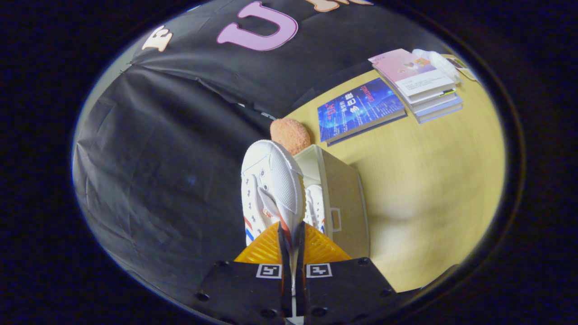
Prompt: So how far away from us is pixel <361, 190> in this picture?
Options: 5 centimeters | 17 centimeters | 9 centimeters | 32 centimeters
Response: 32 centimeters

Prompt: So how far away from us is pixel <383, 204> in this picture?
Options: 47 centimeters | 28 centimeters | 78 centimeters
Response: 28 centimeters

Prompt: So how far away from us is pixel <253, 107> in this picture?
Options: 84 centimeters | 125 centimeters
Response: 84 centimeters

Prompt: So how far away from us is pixel <332, 178> in this picture?
Options: 41 centimeters | 23 centimeters
Response: 23 centimeters

Prompt: So how far away from us is pixel <314, 93> in this picture?
Options: 71 centimeters | 47 centimeters
Response: 71 centimeters

Prompt: So how far away from us is pixel <240, 85> in this picture?
Options: 38 centimeters | 116 centimeters | 205 centimeters | 66 centimeters
Response: 66 centimeters

Prompt: What's the distance from my viewpoint to pixel <238, 203>?
Options: 67 centimeters | 131 centimeters | 94 centimeters | 184 centimeters
Response: 67 centimeters

